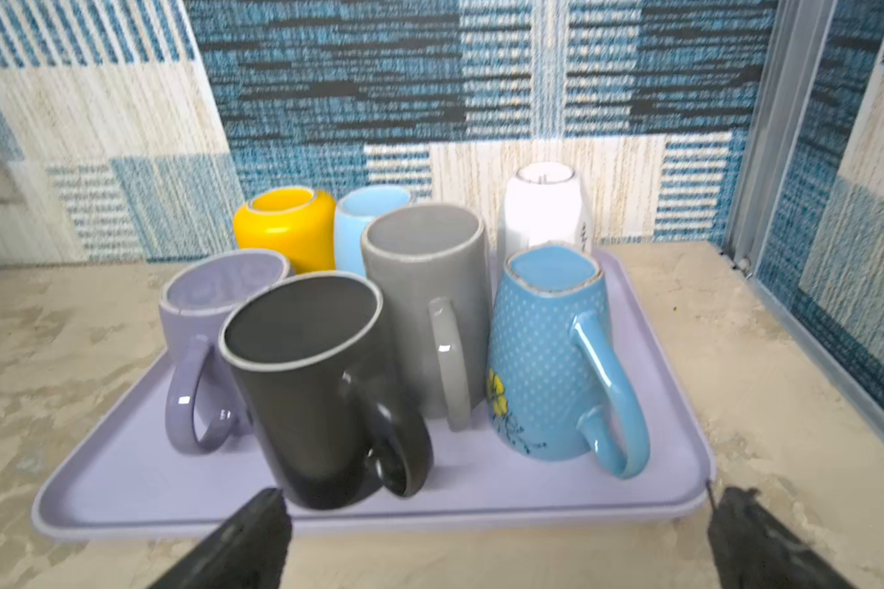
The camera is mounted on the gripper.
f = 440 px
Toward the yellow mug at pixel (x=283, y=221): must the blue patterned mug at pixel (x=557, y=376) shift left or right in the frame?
Left
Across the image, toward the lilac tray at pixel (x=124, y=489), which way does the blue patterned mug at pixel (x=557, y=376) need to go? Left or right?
Left
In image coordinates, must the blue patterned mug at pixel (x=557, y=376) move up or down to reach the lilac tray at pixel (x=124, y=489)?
Down
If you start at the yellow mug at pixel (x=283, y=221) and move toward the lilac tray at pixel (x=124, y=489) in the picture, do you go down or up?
Down
